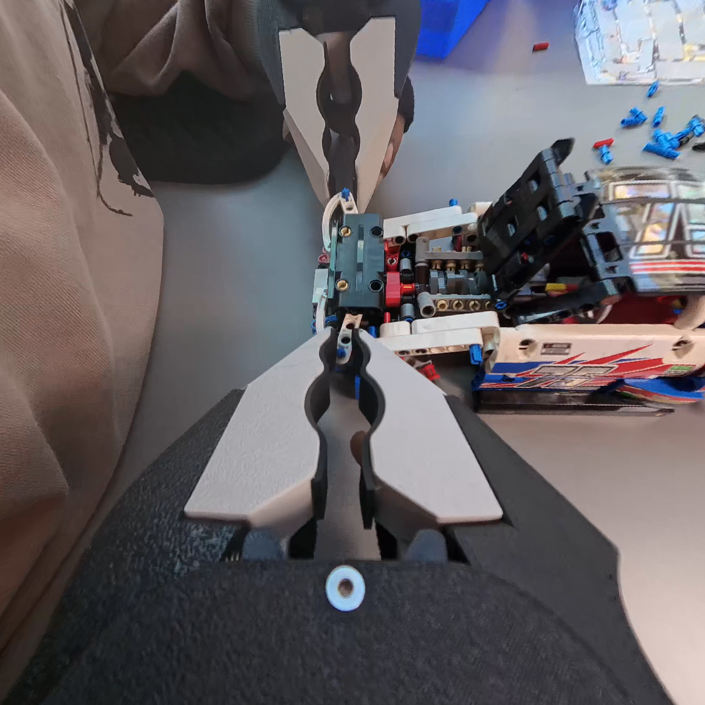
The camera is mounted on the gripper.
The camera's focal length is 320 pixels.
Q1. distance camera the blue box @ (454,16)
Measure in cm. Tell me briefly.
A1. About 30.9 cm.

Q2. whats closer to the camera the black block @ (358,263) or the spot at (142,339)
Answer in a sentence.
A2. The black block @ (358,263) is closer.

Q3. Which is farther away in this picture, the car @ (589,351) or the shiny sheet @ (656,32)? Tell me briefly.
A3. Probably the shiny sheet.

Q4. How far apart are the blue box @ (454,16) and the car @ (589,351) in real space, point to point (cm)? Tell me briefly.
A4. Approximately 34.7 cm.

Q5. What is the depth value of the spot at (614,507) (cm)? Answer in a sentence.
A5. I'd say 15.3 cm.

